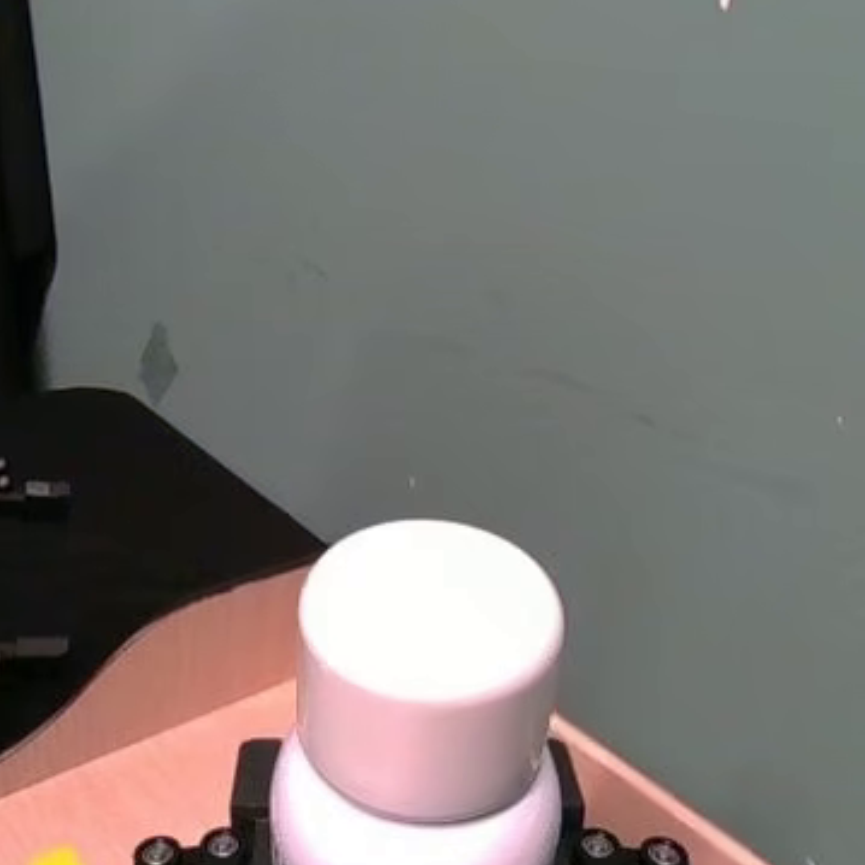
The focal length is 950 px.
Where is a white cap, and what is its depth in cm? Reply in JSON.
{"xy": [432, 622], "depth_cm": 11.9}
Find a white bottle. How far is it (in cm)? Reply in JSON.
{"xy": [418, 784], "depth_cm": 11.6}
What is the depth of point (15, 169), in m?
0.927
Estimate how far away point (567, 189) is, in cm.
45.7
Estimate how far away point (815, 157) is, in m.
0.361
